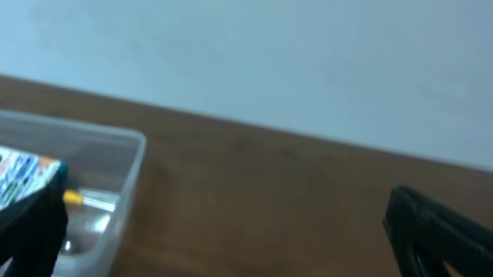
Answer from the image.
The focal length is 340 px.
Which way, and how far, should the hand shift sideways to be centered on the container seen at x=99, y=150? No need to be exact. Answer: Left 15 cm
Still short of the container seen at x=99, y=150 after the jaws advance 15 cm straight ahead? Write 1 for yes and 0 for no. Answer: 1
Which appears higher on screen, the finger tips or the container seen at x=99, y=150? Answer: The container seen at x=99, y=150
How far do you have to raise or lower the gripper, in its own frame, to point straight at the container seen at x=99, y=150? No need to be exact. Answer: Down 16 cm
